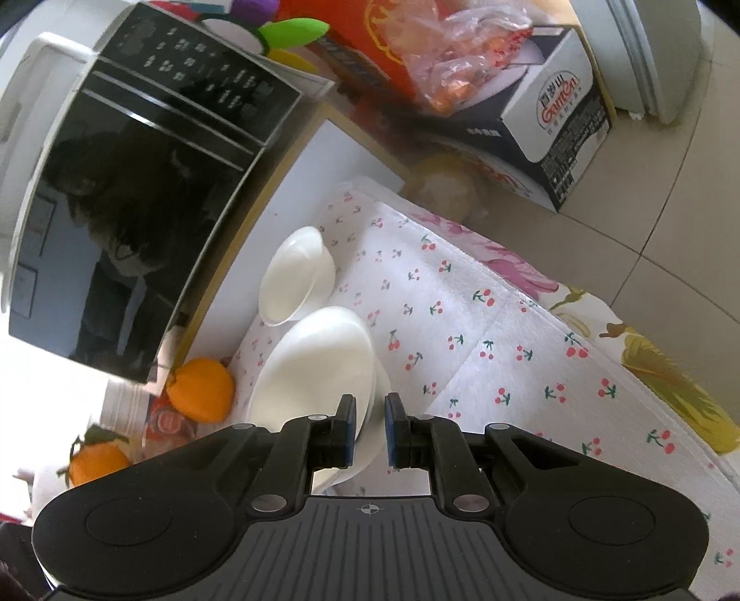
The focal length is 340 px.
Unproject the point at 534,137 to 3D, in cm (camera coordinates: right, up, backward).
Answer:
(23.8, 26.3, -41.1)

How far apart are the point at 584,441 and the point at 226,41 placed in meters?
0.46

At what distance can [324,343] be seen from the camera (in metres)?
0.18

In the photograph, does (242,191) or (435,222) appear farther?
(242,191)

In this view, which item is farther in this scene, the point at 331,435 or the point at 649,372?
the point at 649,372

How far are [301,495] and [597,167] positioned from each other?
0.68 m

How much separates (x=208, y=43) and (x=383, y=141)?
486 millimetres

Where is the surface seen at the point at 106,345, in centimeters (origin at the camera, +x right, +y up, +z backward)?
(-35.1, -3.4, -36.1)

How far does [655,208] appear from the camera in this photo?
15.53 inches

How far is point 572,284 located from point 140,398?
0.70m

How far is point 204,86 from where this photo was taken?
0.27 metres

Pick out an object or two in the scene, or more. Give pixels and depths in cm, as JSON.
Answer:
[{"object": "microwave", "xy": [139, 208], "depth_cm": 31.2}, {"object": "deeper bowl", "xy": [296, 282], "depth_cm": 40.2}, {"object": "cloth", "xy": [485, 351], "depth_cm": 22.0}, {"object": "orange fruit", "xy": [200, 389], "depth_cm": 41.2}, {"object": "shallow bowl", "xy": [318, 370], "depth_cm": 18.1}]

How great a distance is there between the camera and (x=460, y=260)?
259 mm

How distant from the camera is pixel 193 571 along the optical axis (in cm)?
3.7

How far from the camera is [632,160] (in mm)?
434

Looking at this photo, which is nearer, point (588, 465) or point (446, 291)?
point (588, 465)

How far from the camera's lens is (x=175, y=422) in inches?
18.01

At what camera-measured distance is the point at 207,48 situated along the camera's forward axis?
24.5cm
